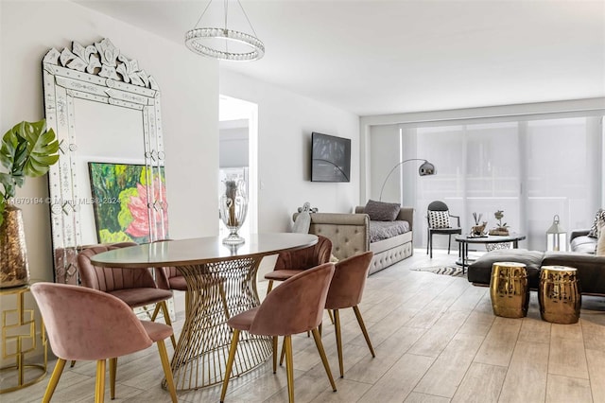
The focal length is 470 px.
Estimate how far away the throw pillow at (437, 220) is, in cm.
791.4
